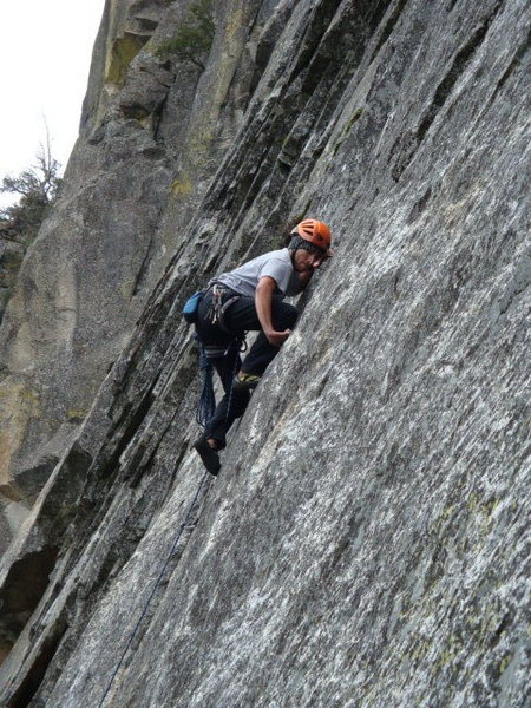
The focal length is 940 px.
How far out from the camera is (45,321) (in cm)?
2753

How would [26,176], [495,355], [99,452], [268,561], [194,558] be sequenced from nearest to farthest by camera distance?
[495,355] → [268,561] → [194,558] → [99,452] → [26,176]

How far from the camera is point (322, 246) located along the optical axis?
8734 mm

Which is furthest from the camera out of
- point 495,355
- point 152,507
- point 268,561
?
point 152,507

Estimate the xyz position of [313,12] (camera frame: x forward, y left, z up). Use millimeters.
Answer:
(14875, -759, 5428)

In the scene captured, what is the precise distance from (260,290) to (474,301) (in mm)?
3745

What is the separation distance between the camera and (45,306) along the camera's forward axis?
90.7 ft

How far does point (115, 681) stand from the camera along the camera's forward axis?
866 cm

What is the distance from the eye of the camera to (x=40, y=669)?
45.8ft

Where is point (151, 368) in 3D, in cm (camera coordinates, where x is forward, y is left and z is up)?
(1614, 196, -25)

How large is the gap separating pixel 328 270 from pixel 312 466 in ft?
9.20

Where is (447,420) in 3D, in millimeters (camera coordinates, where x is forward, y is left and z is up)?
(4793, -933, -341)

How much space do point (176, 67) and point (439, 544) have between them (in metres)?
27.7

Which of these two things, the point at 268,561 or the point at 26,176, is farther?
the point at 26,176

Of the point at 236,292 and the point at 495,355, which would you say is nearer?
the point at 495,355

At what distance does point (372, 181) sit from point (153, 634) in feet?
14.9

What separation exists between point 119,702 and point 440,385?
177 inches

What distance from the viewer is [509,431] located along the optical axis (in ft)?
13.5

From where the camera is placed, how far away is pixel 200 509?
8930 mm

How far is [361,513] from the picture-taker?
206 inches

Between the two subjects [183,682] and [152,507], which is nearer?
[183,682]

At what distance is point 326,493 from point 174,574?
10.5 ft

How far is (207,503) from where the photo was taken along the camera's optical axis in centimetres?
857
